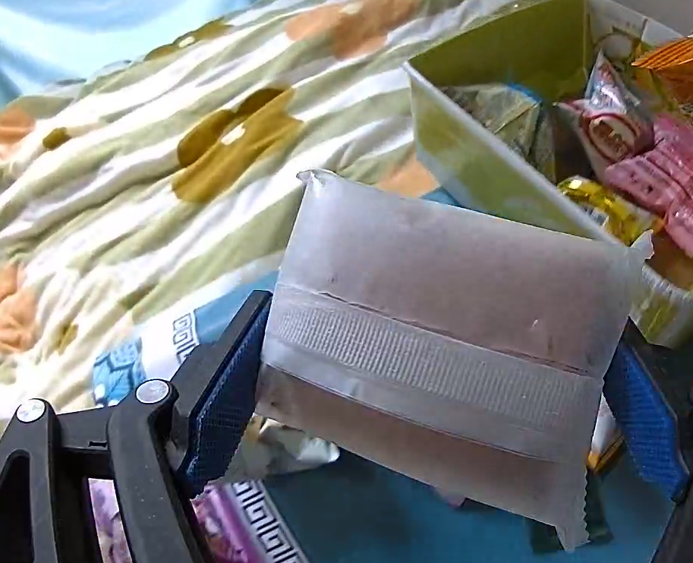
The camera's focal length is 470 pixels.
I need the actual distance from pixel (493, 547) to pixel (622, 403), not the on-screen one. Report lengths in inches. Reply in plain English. The distance of pixel (493, 547) from pixel (622, 403) is about 9.7 inches.
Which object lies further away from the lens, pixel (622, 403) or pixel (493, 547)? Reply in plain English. Between pixel (622, 403) and pixel (493, 547), the greater distance from the camera belongs to pixel (493, 547).
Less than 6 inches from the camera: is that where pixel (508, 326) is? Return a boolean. true
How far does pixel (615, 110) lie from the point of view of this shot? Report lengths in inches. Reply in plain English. Pixel (615, 110) appears at a camera distance of 13.5 inches.
